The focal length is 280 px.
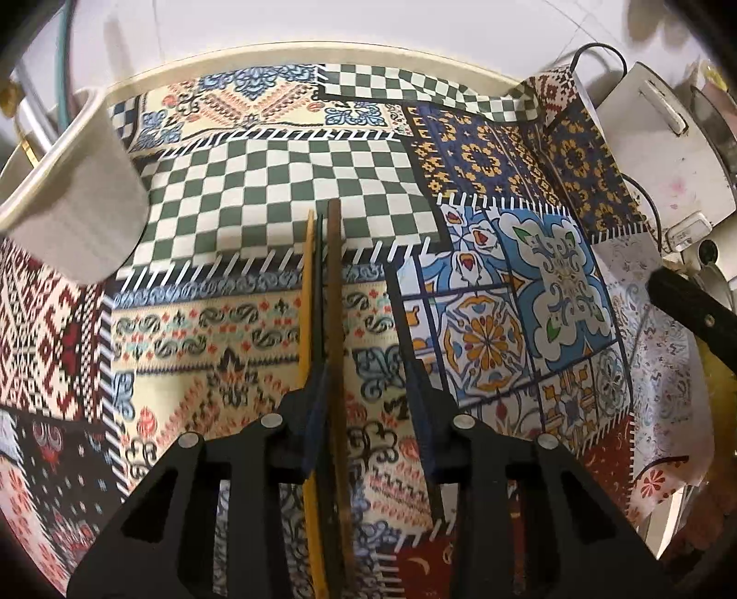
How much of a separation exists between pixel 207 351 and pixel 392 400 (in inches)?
3.78

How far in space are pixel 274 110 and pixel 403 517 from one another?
294mm

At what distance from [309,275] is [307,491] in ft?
0.359

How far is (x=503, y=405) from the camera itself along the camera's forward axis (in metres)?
0.145

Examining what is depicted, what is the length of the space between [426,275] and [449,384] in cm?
6.4

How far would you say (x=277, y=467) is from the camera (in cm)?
6.3

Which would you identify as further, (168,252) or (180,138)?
(180,138)

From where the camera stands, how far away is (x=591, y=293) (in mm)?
196

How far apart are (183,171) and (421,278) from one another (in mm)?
178

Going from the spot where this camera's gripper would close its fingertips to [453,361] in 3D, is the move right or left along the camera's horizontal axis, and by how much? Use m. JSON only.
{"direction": "right", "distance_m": 0.047}

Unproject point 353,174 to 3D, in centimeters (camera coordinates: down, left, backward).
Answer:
(-8.2, 1.0, -17.7)

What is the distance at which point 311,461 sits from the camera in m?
0.070

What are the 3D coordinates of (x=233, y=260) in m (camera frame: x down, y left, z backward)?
(-0.020, 0.073, -0.141)

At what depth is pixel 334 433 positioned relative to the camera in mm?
123

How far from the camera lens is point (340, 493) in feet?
0.370

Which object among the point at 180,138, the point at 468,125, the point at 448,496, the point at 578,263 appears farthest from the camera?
the point at 468,125

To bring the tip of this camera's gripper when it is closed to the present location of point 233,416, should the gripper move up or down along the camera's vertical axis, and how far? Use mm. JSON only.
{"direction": "down", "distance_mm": 22}

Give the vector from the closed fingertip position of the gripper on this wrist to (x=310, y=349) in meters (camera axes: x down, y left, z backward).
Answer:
(-0.010, 0.027, -0.002)

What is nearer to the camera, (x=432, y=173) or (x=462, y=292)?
(x=462, y=292)

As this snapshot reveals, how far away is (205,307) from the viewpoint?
0.130 metres

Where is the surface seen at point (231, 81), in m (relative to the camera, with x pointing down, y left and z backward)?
(-0.189, 0.120, -0.172)

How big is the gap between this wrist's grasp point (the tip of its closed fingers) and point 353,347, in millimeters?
16

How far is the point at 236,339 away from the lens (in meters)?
0.128

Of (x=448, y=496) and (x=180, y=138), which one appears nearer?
(x=448, y=496)

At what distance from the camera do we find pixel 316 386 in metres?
0.096

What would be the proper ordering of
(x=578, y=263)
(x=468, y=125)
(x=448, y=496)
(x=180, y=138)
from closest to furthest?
(x=448, y=496), (x=180, y=138), (x=578, y=263), (x=468, y=125)
